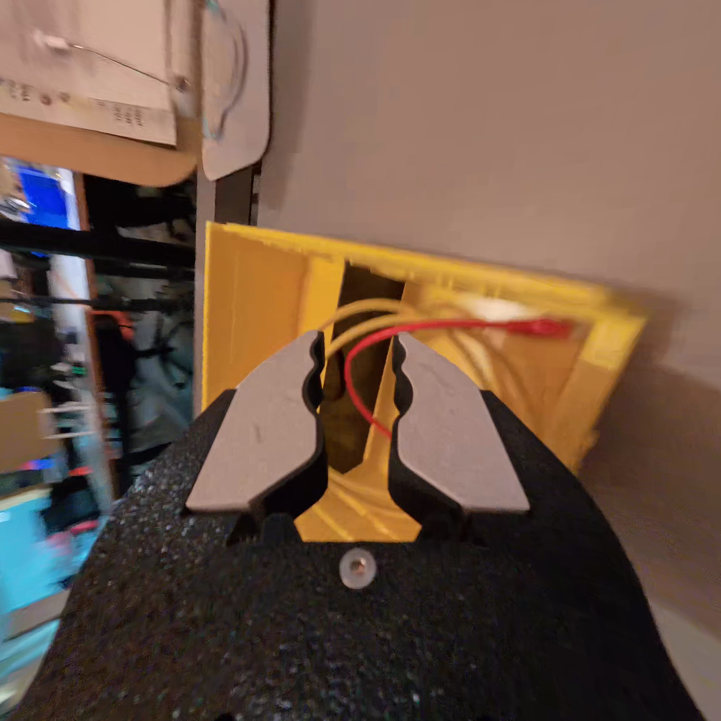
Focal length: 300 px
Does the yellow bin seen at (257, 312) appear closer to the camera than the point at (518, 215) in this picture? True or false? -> False
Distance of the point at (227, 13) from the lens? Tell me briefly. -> I'd estimate 36.1 cm.
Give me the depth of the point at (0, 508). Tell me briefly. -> The camera is 363.5 cm from the point at (0, 508).
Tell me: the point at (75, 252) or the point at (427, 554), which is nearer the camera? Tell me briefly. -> The point at (427, 554), it seems.
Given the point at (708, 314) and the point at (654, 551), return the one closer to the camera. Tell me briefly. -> The point at (708, 314) is closest.
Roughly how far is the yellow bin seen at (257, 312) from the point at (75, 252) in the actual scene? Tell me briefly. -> About 51.2 cm, straight-line.
